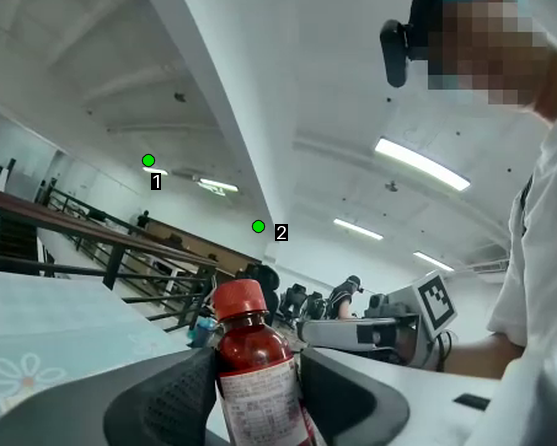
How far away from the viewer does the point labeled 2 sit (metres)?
~5.68 m
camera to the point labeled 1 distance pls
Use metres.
~5.73 m
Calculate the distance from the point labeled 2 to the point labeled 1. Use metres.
~4.69 m
